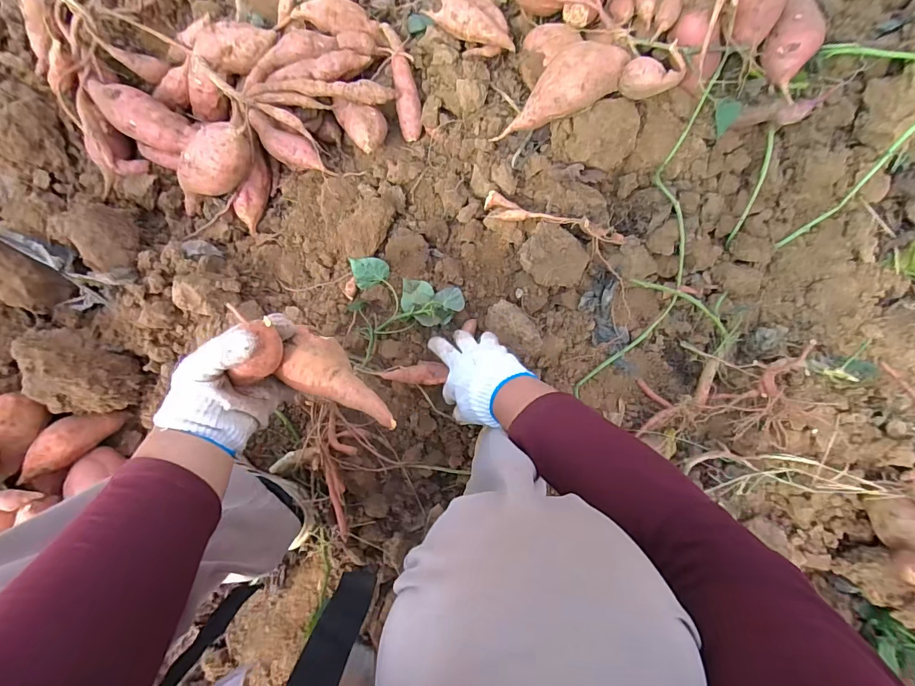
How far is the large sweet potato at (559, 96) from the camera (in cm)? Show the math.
Edge pixels: (490, 140), (629, 59)
Physical size ≈ 20.1 cm
Apparent size = √((629 - 490)² + (140 - 59)²) = 161 px
Focal length ≈ 430 px
Distance = focal length · physical size / apparent size = 430 · 20.1 / 161 = 53.7 cm
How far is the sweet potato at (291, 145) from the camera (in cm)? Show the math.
Edge pixels: (250, 124), (335, 174)
Physical size ≈ 14.1 cm
Apparent size = √((335 - 250)² + (174 - 124)²) = 99 px
Distance = focal length · physical size / apparent size = 430 · 14.1 / 99 = 61.2 cm
